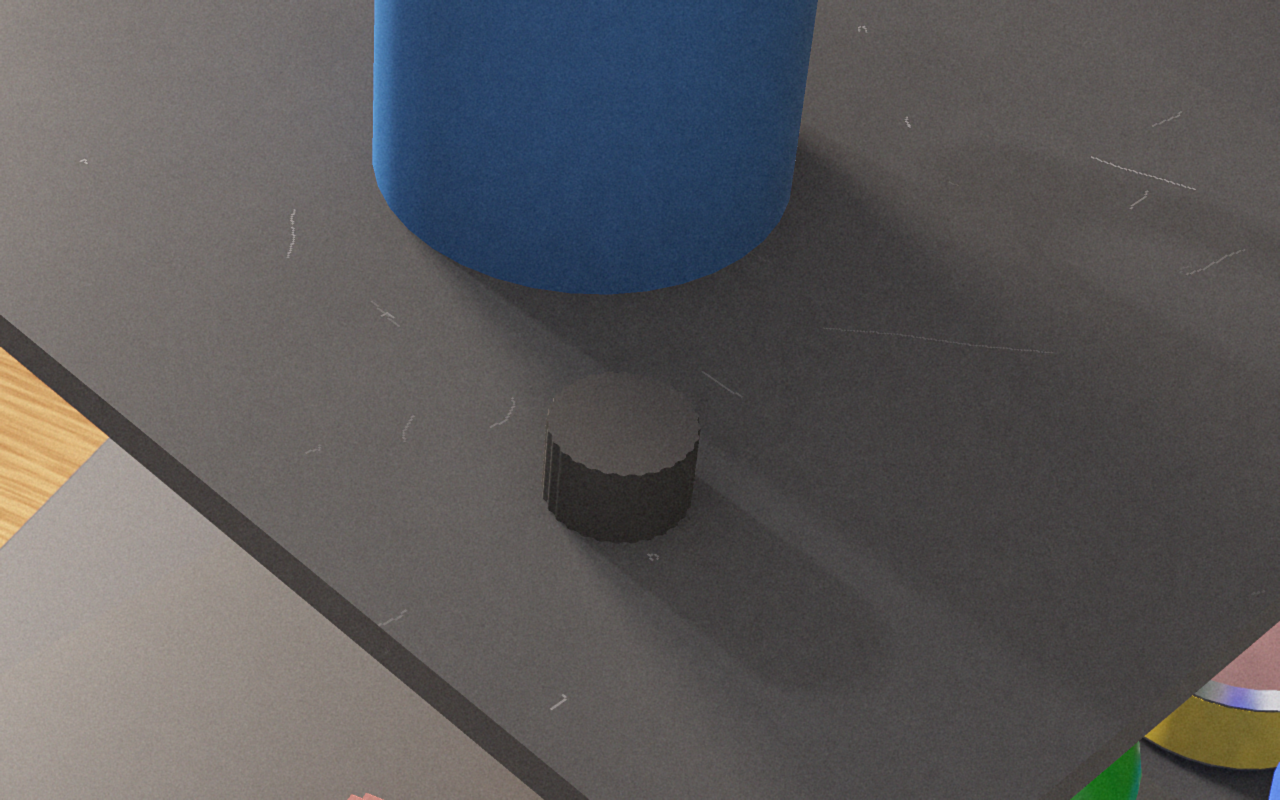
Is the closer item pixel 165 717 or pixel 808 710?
pixel 808 710

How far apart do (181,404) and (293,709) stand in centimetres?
18.7

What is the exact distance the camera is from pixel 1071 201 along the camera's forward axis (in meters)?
0.464

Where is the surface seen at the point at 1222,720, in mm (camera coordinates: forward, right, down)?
(804, 171, 94)

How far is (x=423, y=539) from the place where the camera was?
0.393 m

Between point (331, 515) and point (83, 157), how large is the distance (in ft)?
0.308

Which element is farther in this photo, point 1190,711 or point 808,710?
point 1190,711

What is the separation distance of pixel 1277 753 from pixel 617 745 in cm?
49.0

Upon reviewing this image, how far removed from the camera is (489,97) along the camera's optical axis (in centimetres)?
41.5

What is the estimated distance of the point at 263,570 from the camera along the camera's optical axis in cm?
61.5

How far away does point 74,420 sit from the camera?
7.275 ft

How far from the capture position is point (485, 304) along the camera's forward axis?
43.3 cm

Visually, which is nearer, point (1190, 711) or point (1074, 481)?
point (1074, 481)

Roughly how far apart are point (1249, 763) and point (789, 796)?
0.484 metres

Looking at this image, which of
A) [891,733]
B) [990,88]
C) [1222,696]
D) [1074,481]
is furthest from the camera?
[1222,696]

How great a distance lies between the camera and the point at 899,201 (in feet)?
1.512

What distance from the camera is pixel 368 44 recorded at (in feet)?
1.585

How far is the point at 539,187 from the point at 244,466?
0.064 metres

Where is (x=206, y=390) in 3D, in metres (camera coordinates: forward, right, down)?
(0.413, -0.065, -0.001)

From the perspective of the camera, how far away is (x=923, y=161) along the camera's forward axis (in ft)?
1.541

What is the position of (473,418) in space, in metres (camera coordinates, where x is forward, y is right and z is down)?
(0.413, -0.025, 0.003)

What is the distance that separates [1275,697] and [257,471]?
1.552ft

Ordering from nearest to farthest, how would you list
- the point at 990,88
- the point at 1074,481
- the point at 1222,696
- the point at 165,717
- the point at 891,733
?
the point at 891,733 < the point at 1074,481 < the point at 990,88 < the point at 165,717 < the point at 1222,696
